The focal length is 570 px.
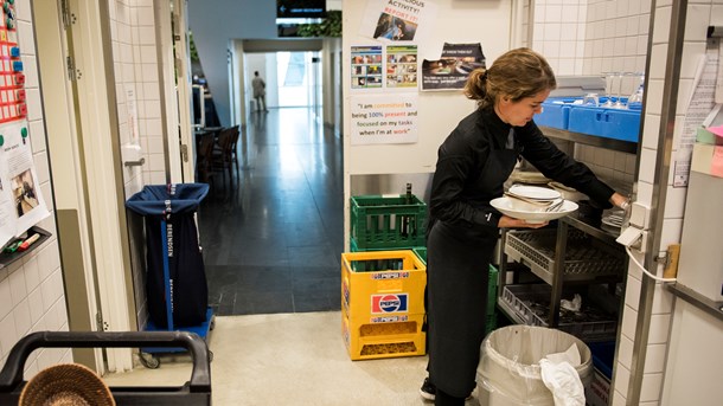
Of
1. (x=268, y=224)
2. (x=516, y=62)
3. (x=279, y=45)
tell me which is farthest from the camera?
(x=279, y=45)

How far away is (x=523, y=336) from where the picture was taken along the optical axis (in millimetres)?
2566

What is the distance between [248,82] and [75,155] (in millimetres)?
20478

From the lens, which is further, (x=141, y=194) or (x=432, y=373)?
(x=141, y=194)

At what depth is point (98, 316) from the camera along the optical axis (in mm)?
2947

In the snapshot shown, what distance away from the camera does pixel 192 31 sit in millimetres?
10711

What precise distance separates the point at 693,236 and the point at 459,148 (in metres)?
0.81

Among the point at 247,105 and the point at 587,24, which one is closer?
the point at 587,24

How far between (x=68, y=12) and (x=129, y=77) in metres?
0.60

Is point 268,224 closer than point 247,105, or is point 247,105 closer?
point 268,224

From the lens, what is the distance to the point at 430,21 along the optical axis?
350 cm

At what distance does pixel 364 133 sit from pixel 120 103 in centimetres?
142

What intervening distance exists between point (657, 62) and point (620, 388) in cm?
117

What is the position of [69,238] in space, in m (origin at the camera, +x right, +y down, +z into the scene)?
(-1.41, 0.17, 2.76)

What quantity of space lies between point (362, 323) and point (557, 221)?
1.19 meters

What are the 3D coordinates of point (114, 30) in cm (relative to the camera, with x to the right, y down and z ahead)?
(-126, -88, 291)

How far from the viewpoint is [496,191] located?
225cm

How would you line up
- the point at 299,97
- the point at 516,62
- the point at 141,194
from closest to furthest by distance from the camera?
the point at 516,62
the point at 141,194
the point at 299,97

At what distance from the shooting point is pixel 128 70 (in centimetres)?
316

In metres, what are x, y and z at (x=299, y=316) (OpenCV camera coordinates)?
(-0.42, 0.76, 3.82)

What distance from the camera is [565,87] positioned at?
9.62 ft

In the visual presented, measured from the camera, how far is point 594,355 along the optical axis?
8.88 ft

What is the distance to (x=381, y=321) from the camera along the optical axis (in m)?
3.20
